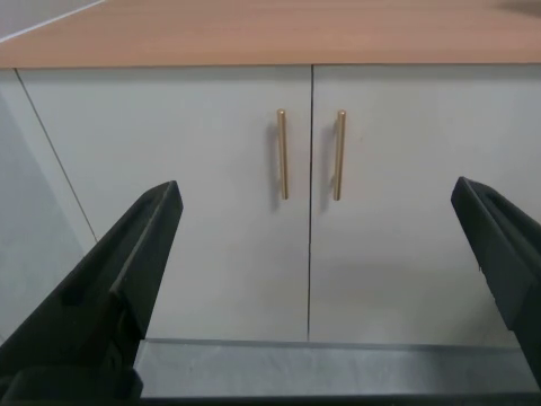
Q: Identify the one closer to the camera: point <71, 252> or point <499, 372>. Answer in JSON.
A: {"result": "point <71, 252>"}
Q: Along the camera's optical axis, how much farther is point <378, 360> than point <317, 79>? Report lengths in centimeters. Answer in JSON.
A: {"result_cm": 43}
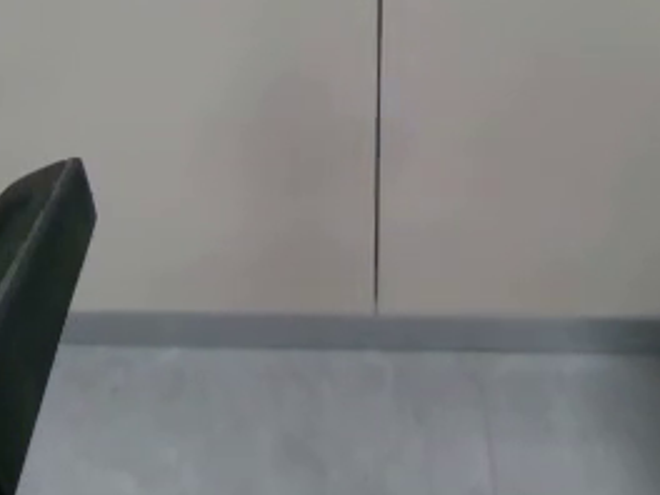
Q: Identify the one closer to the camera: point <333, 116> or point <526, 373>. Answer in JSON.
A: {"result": "point <333, 116>"}
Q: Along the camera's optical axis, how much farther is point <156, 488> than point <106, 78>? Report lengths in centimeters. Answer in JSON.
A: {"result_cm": 16}
